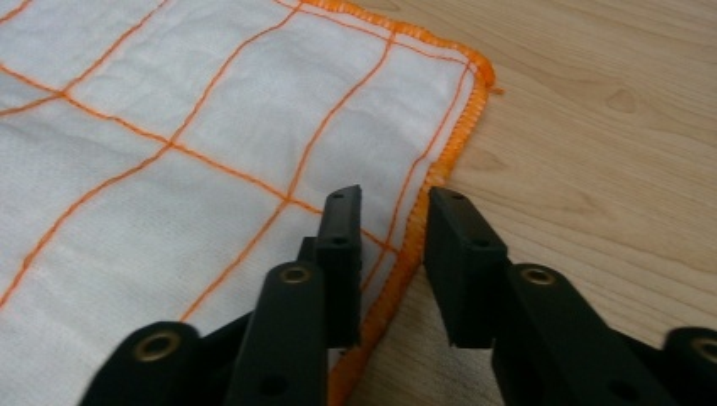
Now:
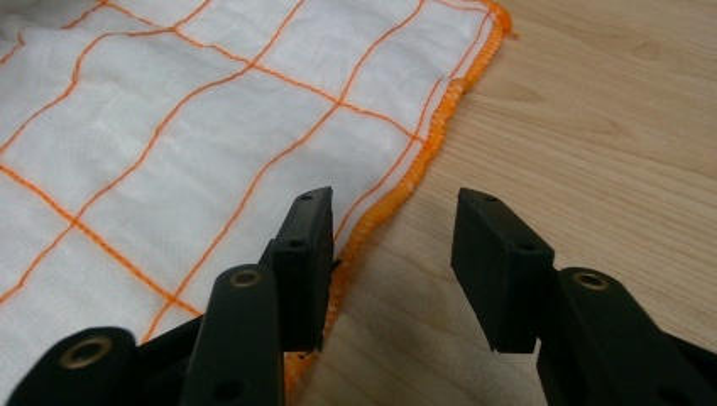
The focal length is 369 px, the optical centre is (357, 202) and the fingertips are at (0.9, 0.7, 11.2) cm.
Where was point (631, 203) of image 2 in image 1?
[609, 310]
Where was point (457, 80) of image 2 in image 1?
[437, 166]
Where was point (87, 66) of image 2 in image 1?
out of view
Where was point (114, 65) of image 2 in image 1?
out of view
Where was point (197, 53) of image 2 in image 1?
[92, 132]
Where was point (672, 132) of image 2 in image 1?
[652, 208]
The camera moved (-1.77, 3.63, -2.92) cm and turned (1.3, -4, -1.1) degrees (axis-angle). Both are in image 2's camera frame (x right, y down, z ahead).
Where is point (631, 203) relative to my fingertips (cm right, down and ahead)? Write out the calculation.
In image 1: (609, 310)
Lens distortion: small
Without the rotation = (609, 310) rotated by (-1.3, 4, 1.1) degrees = (648, 331)
Shift in y = 331 - 203 = 128 px
Pixels from centre = 331 - 202 = 129 px
Depth = (focal length * move down - pixels from centre * move ahead) / shift = (369 * 3.63 - 129 * (-2.92)) / 128 = (1339.47 - (-376.68)) / 128 = 1716.15 / 128 = 13.4 cm
Right of the camera ~ 10.1 cm
Down from the camera ~ 0.0 cm
Offset = (right, down, depth) - fingertips = (10.1, 0.0, 13.4) - (0.9, 0.7, 11.2) = (9.2, -0.7, 2.2) cm
Would closing now pinch that exact spot? no
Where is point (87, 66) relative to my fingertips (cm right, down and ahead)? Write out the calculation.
In image 1: out of view, so can't triangulate
Depth ~ 16.0 cm
Right of the camera ~ -11.9 cm
Down from the camera ~ -6.0 cm
Offset = (right, down, depth) - fingertips = (-11.9, -6.0, 16.0) - (0.9, 0.7, 11.2) = (-12.8, -6.7, 4.8) cm
Would closing now pinch that exact spot? no
